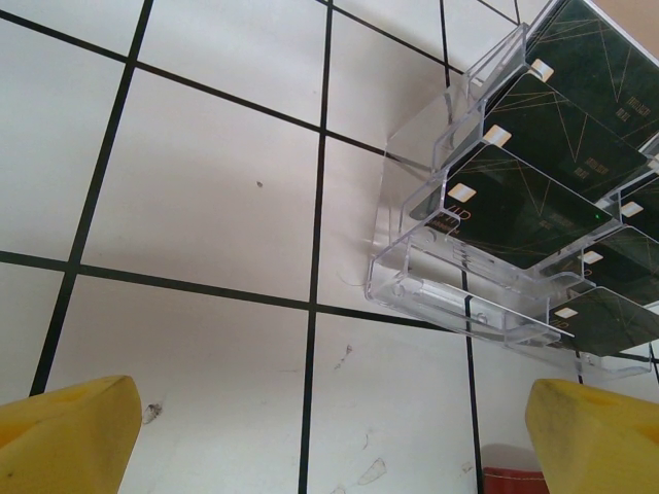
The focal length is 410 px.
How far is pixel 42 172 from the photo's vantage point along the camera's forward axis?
6.12 inches

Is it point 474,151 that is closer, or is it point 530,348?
point 474,151

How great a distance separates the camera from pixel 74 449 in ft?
0.236

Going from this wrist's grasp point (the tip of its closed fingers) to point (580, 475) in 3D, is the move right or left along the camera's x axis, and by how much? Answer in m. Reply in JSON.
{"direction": "right", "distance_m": 0.046}

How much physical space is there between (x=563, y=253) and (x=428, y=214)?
3.61 inches

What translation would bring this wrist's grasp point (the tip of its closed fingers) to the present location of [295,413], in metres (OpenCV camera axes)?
(-0.015, 0.036, 0.079)

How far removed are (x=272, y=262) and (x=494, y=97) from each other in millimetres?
122

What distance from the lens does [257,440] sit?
16.3 cm

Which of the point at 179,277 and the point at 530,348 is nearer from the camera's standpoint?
the point at 179,277

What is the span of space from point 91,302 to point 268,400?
3.11 inches

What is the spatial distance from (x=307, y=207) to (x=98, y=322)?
0.349 feet

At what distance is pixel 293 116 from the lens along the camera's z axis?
0.727ft

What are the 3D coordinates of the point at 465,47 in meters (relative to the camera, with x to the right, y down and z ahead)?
(0.112, -0.163, 0.326)

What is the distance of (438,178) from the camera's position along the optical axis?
0.617 feet

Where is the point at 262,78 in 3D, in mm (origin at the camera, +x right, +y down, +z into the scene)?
(-35, -92, 219)

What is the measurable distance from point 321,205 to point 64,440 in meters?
0.159

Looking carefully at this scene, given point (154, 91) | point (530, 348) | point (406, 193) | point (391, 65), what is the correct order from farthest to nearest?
point (391, 65) > point (530, 348) > point (406, 193) > point (154, 91)

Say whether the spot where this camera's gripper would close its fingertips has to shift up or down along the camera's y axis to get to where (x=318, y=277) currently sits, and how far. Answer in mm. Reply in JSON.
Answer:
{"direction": "up", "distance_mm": 21}

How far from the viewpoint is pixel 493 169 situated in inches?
7.05

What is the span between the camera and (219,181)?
0.621ft

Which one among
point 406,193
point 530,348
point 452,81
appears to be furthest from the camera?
point 452,81

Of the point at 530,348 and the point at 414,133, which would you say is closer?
the point at 414,133

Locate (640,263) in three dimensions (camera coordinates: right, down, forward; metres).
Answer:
(0.176, 0.008, 0.226)

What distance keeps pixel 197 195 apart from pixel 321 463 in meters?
0.129

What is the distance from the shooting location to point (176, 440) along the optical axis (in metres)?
0.149

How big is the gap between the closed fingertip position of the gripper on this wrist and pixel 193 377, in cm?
8.6

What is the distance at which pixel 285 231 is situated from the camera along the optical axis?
0.198 meters
